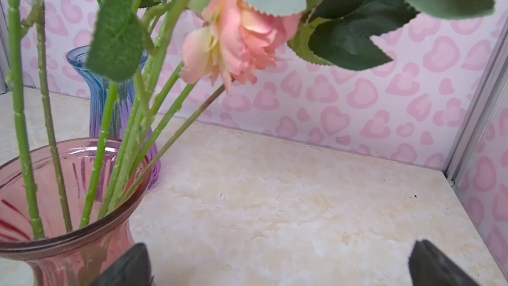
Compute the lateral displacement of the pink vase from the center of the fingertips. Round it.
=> Left: 12cm.
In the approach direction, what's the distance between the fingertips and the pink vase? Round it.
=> 4cm.
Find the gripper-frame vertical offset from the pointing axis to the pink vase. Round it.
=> Down: 6cm.
